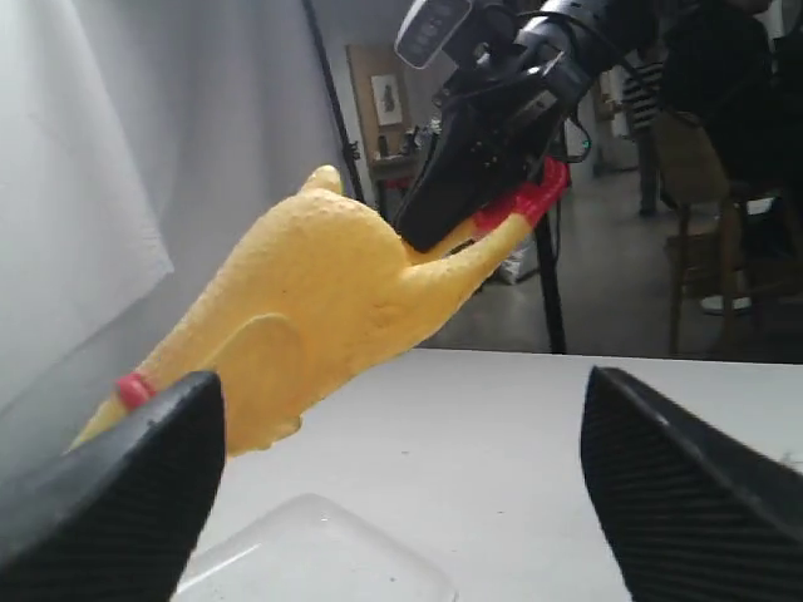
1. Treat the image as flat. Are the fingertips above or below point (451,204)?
below
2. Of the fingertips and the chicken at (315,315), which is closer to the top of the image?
the chicken at (315,315)
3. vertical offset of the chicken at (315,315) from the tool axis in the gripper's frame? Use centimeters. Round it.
4 cm down
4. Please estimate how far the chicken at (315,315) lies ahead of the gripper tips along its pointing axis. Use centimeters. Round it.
14 cm
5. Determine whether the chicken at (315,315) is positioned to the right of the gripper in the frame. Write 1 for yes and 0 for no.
0
